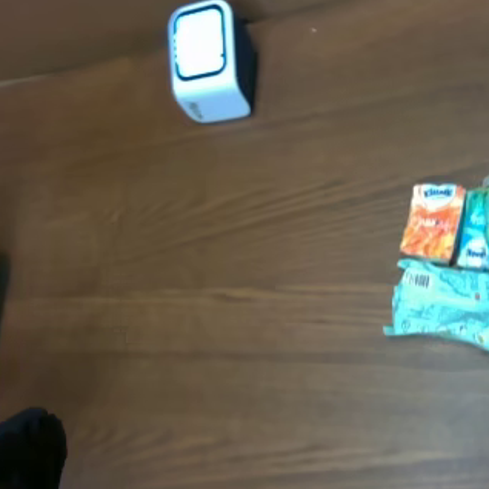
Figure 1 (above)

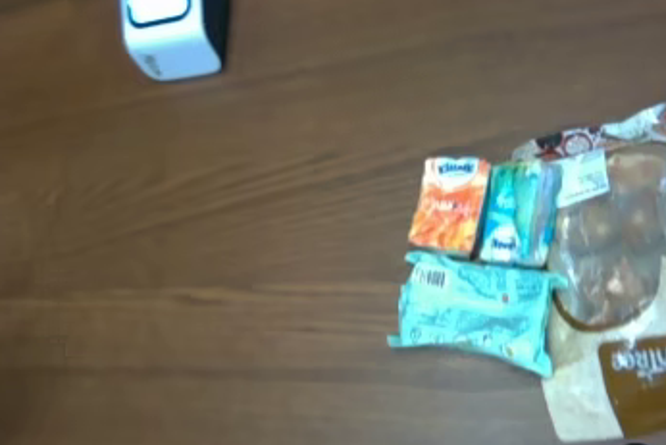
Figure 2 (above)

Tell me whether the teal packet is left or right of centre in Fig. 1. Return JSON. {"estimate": "right"}
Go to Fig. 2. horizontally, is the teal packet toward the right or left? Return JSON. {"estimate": "right"}
